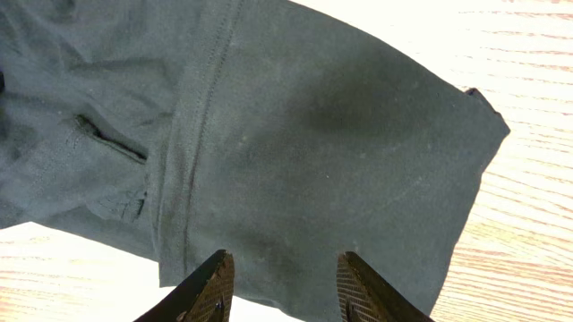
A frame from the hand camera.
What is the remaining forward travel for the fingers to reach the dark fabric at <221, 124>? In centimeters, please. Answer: Approximately 11.8 cm.
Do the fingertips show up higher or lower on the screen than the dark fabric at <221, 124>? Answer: The fingertips are lower in the photo.
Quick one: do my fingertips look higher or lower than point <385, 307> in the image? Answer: The fingertips are higher in the image.
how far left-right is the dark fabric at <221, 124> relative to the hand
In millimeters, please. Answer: From here, 43 mm left.
